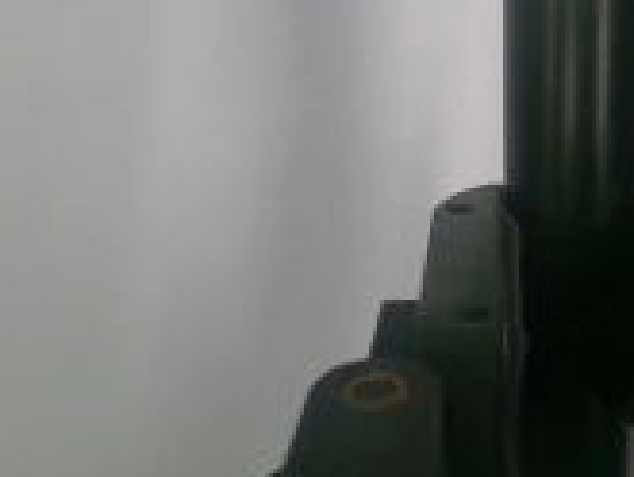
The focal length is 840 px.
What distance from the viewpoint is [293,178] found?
0.164m

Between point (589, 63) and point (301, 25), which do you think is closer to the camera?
point (589, 63)

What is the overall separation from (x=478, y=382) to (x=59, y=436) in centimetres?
12.5

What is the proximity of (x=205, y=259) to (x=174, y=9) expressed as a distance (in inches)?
1.87

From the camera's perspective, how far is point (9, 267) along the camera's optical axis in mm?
173

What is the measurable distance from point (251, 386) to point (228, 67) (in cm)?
6.1

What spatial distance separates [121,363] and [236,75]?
59 mm

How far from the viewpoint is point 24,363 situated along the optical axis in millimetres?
175

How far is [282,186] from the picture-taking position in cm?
16.5

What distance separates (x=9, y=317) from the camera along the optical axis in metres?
0.174

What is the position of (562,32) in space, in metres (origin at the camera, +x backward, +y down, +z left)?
(-0.075, -0.019, -0.023)

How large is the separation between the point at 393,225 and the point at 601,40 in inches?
3.56

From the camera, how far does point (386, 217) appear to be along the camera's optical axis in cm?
16.3

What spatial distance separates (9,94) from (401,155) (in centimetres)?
7.3

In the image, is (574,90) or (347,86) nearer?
(574,90)

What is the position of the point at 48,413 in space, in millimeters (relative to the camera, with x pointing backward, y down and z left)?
(-175, 33, 49)

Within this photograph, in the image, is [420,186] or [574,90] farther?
[420,186]

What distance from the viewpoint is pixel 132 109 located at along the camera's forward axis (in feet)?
0.548

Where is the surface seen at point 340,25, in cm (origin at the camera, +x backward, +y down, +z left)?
(-16.0, -4.1, -0.5)

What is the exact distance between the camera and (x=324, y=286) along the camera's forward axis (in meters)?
0.166

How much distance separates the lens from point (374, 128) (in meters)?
0.161
